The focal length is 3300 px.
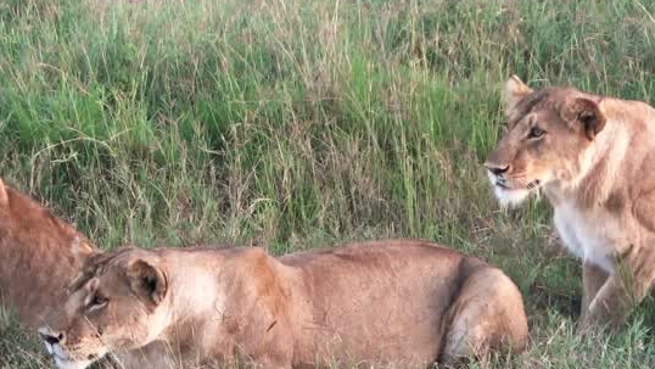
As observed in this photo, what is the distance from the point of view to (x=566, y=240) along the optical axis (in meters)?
13.1

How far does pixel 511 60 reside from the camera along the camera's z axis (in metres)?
17.2

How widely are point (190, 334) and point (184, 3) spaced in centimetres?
676

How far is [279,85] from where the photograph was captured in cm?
1621

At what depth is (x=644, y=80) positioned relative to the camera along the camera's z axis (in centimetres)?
1647

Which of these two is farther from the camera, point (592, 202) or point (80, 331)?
point (592, 202)

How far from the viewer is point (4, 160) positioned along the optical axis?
15.8 metres

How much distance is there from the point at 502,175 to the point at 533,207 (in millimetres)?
2455

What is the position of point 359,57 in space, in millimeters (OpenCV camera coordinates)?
(159, -624, 16310)

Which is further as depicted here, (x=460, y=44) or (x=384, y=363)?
(x=460, y=44)

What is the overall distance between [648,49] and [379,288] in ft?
16.3

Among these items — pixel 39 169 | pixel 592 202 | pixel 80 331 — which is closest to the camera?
pixel 80 331

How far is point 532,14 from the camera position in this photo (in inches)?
697

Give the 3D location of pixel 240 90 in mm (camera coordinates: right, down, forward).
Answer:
(-426, -459, 16173)

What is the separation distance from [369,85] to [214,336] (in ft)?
15.3

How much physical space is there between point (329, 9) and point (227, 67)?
1.62m

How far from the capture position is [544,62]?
17293mm

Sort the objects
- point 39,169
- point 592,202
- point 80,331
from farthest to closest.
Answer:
point 39,169
point 592,202
point 80,331

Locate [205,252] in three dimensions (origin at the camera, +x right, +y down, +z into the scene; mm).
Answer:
(-434, 242, 11710)

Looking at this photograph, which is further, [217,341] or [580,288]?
[580,288]

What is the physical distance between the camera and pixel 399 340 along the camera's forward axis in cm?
1217

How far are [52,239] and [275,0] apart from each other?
4.69 m

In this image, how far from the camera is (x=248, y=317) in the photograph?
37.9 feet
